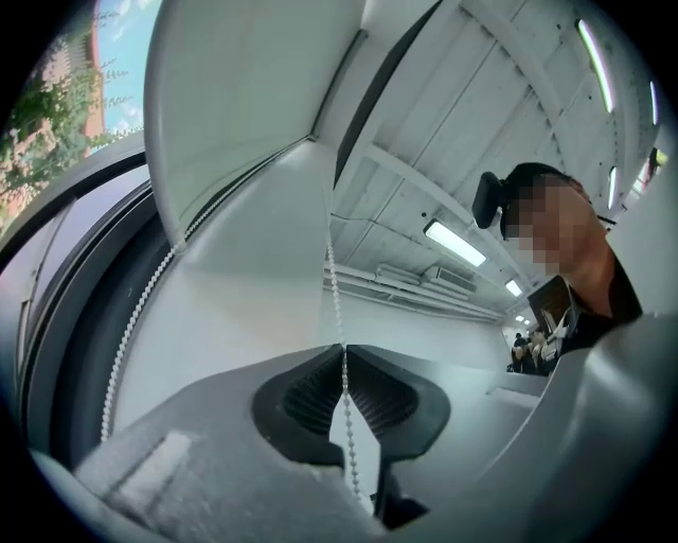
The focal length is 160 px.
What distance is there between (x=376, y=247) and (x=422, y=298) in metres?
1.07

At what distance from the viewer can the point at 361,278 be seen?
1.90 meters

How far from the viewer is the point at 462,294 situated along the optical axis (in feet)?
7.58

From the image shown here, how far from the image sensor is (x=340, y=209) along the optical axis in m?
1.53

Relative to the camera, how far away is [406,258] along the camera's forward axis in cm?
200.1

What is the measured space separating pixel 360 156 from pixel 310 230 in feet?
3.34

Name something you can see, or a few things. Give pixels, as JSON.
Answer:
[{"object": "bead chain", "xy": [335, 293]}]

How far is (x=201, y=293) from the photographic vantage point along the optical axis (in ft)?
0.54

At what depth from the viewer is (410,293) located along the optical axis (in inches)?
82.93

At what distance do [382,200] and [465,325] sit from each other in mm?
3235

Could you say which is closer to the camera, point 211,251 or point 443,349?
point 211,251

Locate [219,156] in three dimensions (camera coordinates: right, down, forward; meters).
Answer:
(-0.183, -0.176, 0.184)

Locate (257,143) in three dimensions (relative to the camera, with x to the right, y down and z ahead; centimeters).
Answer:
(-18.0, -28.4, 28.4)

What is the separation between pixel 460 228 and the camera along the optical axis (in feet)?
5.24

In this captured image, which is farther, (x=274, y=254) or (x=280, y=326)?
(x=274, y=254)

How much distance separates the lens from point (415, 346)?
2.04 meters

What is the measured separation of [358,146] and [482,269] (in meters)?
2.40
